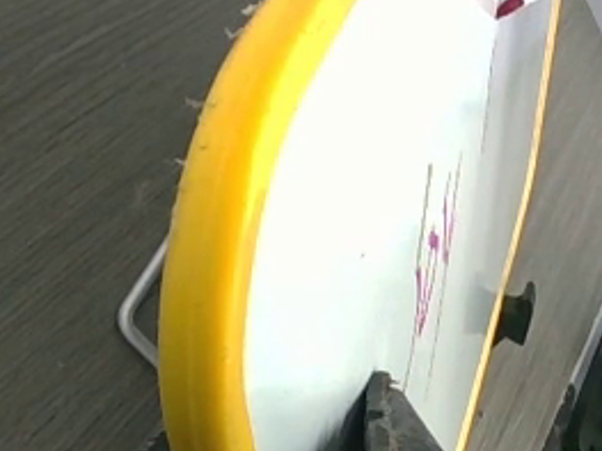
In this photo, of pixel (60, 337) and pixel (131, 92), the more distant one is pixel (131, 92).
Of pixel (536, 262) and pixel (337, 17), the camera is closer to pixel (337, 17).
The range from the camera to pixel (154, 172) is 31 cm.
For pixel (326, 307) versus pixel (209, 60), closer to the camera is pixel (326, 307).
